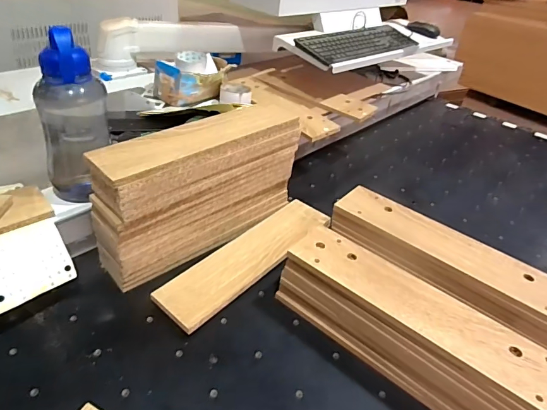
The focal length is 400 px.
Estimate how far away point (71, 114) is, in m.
0.545
